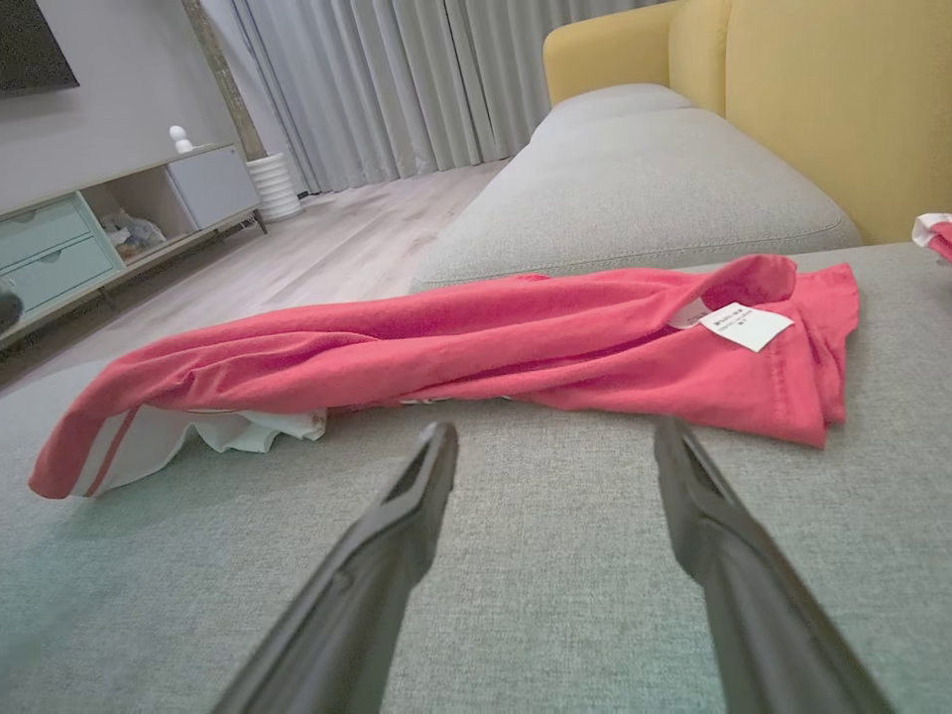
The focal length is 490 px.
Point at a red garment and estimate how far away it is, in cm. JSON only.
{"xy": [563, 343], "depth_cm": 24.7}
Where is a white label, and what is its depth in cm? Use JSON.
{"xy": [749, 325], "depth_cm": 23.1}
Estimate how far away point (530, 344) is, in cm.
24.6
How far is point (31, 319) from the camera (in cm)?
161.2
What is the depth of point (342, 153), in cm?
347.8
